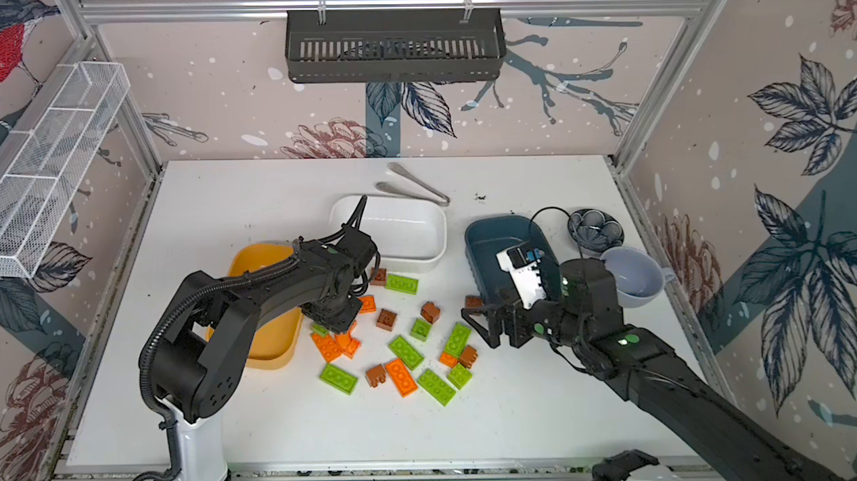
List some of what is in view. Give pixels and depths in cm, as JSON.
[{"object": "metal tongs", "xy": [408, 184], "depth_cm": 121.4}, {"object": "white wire mesh shelf", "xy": [40, 168], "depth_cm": 80.6}]
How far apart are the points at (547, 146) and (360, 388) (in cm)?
78.3
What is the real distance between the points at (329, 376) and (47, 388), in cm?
50.1
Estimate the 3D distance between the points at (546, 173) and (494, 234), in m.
0.32
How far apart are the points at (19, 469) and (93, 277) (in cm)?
36.3
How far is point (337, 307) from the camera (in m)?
0.81
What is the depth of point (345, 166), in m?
1.29
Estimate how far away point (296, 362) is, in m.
0.91
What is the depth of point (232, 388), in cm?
53.6
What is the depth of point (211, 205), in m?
1.17
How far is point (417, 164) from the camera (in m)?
1.24
